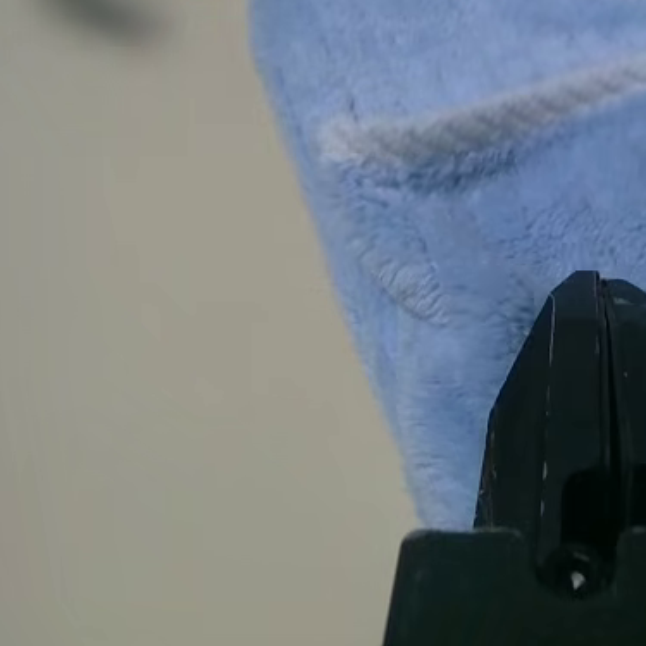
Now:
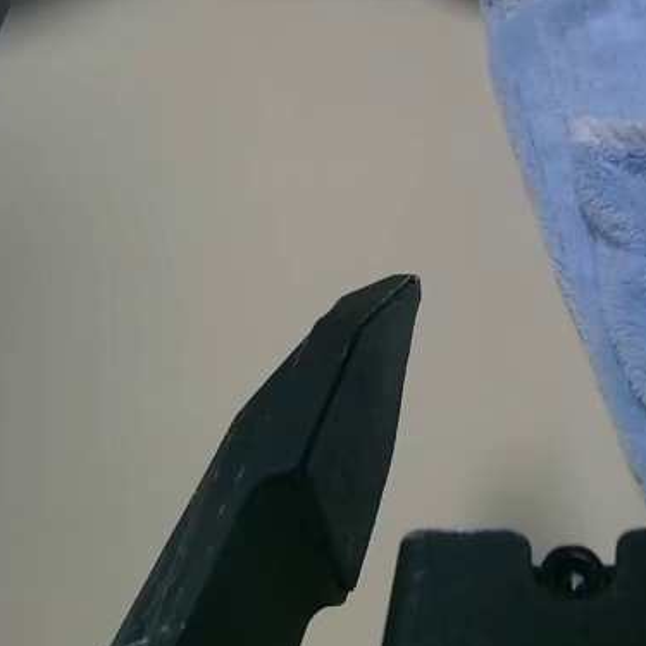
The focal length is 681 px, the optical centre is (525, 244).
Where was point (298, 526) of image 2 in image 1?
on the gripper
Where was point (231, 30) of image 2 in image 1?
out of view
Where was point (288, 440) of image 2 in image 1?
on the gripper
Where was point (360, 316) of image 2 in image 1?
on the gripper
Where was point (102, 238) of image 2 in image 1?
out of view
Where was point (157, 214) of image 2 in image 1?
out of view
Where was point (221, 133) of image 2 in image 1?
out of view
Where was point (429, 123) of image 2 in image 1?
[202, 137]
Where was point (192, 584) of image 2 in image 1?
on the gripper
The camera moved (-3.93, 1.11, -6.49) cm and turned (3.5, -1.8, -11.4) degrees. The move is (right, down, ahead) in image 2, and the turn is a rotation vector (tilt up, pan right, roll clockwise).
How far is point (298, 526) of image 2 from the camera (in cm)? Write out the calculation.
Match in image 1: it moves with the camera, so can't triangulate
Depth by eye ≈ 7.8 cm
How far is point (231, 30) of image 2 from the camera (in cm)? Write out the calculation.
Match in image 1: out of view, so can't triangulate
Depth by eye ≈ 28.8 cm
